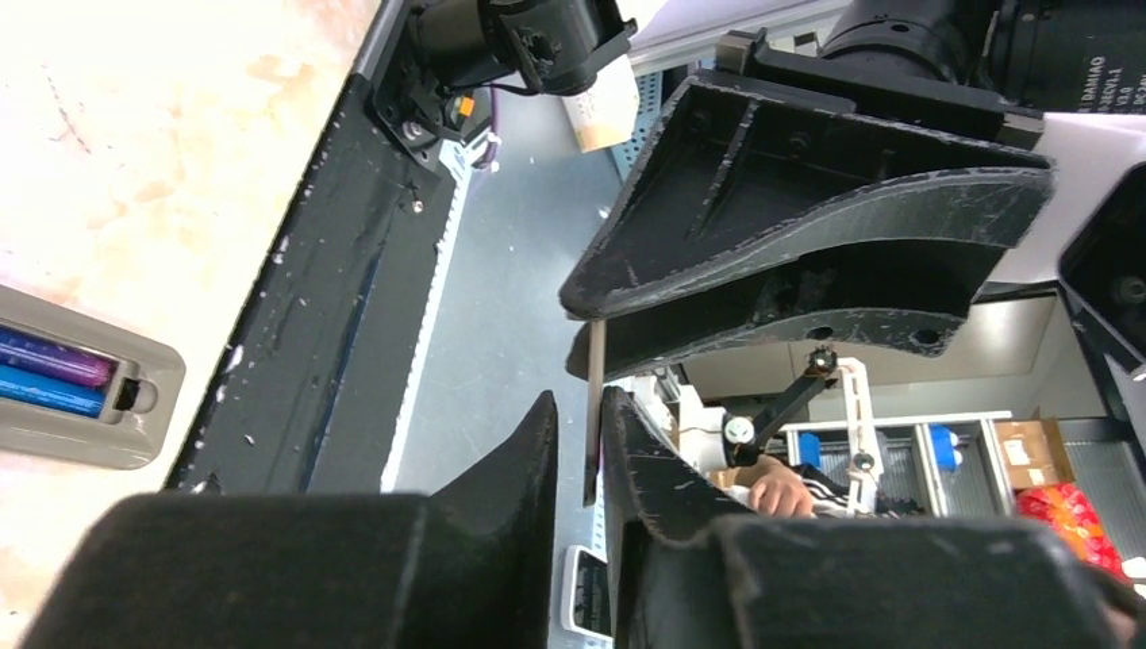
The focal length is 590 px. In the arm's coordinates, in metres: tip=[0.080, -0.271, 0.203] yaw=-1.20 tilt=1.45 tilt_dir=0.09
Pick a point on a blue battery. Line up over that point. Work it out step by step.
Blue battery: at (30, 388)
Where the gripper would land: (151, 449)
Offset right in the image: about -0.042 m
Offset up in the image: about 0.012 m
Image right, in the arm's axes = (cos(yaw), sin(yaw)) = (cos(-1.20), sin(-1.20)) = (0.362, -0.932)
Image up, in the arm's axes = (-sin(yaw), cos(yaw)) = (0.932, 0.362)
Move = offset right * image right + offset up * image up = -0.042 * (0.362, -0.932) + 0.012 * (0.932, 0.362) = (-0.004, 0.043) m
Target = tip + move = (0.080, -0.271) + (-0.004, 0.043) = (0.076, -0.228) m
Length of the move = sqrt((-0.004)^2 + 0.043^2) = 0.043 m
Lined up to begin with (within 0.02 m)? 0.043 >= 0.02, so no
